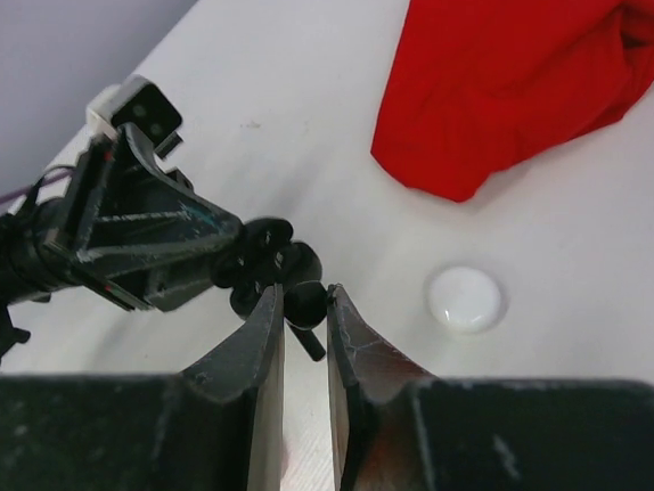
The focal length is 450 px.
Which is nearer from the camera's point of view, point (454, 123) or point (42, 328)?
point (454, 123)

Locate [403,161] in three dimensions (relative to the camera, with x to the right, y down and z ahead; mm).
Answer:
(66, -72, 383)

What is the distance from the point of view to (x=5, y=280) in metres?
0.262

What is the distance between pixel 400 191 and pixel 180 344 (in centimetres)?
23.7

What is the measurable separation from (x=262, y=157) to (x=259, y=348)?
39.5 cm

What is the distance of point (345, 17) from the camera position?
52.8 cm

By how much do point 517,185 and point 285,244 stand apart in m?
0.231

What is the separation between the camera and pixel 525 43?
0.337 meters

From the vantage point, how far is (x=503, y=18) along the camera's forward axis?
0.355 meters

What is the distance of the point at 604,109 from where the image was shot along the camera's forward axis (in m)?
0.339

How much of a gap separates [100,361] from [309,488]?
23.5cm

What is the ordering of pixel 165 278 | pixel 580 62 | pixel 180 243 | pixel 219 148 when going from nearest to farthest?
1. pixel 180 243
2. pixel 165 278
3. pixel 580 62
4. pixel 219 148

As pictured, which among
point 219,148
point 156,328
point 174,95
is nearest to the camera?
point 156,328

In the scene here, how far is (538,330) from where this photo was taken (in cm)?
30.6

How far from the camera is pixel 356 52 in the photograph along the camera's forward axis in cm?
49.4

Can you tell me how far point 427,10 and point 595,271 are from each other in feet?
0.904

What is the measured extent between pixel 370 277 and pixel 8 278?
0.250 meters

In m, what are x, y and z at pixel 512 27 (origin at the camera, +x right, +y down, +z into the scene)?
(0.144, -0.170, 0.347)

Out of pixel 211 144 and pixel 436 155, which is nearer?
pixel 436 155

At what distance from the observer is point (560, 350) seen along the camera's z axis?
0.974 ft

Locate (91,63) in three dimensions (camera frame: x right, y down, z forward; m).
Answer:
(-0.342, -0.265, 0.629)

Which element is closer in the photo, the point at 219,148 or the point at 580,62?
the point at 580,62

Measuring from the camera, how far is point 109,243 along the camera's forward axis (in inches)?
8.67
